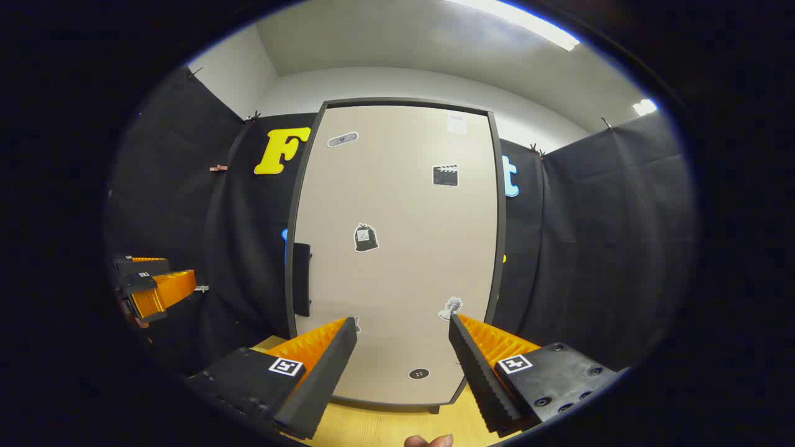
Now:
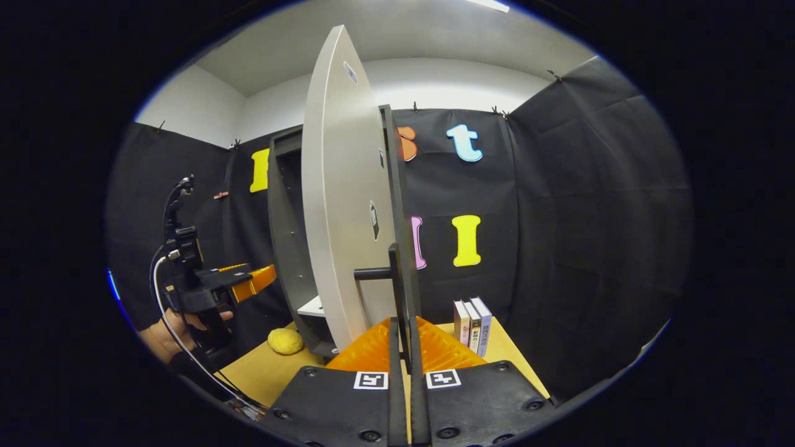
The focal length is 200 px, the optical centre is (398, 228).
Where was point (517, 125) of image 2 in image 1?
[553, 167]
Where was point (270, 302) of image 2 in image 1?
[245, 307]
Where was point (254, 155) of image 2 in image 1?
[271, 133]
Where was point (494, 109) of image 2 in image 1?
[533, 146]
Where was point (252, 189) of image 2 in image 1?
[257, 170]
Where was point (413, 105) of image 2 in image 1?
hidden
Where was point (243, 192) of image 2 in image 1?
[244, 171]
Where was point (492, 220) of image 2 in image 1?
[513, 258]
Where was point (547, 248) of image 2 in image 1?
[562, 292]
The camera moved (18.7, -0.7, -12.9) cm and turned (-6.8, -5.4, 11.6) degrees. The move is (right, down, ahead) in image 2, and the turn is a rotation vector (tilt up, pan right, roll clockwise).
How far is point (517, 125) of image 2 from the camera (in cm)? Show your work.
Same point in image 1: (553, 167)
Lens distortion: too large to triangulate
Depth by eye: about 82.0 cm
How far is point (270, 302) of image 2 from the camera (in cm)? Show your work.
Same point in image 1: (245, 307)
Lens distortion: too large to triangulate
Depth by eye: about 94.7 cm
